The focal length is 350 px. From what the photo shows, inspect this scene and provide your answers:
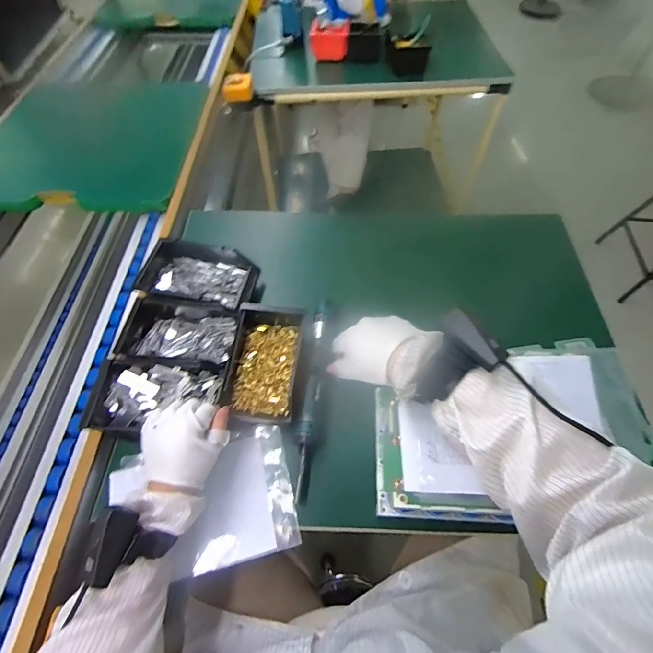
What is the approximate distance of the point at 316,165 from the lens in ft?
5.382

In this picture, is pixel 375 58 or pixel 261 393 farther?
pixel 375 58

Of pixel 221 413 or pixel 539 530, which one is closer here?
pixel 539 530

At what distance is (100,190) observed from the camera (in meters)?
1.287

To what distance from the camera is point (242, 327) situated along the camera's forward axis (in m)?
0.554

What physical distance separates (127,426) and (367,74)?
1.219 metres

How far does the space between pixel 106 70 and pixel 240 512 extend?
1482 millimetres

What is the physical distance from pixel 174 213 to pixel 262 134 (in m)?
0.558

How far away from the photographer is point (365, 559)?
101.7 centimetres

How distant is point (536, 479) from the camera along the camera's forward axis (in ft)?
0.956

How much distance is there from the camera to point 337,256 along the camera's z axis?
100.7 cm

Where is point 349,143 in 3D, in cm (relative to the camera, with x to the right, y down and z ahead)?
(9.4, -74.1, 142.9)

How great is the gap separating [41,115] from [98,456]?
1.064m

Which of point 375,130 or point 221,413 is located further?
point 375,130

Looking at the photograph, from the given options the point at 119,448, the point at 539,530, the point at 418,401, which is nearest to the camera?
the point at 539,530

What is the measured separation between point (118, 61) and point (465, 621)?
180.3 centimetres

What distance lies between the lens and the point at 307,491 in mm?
495

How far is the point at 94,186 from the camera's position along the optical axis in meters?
1.268

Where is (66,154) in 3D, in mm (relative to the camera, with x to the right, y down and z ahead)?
(-849, -563, 1151)

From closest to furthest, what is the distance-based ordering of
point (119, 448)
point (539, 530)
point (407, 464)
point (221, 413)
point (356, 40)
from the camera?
point (539, 530) < point (407, 464) < point (221, 413) < point (119, 448) < point (356, 40)

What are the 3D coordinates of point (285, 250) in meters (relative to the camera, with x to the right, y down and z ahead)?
(-0.113, -0.207, 0.960)

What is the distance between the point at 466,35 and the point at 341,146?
0.588 m

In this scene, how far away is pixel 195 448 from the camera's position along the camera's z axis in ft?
1.381
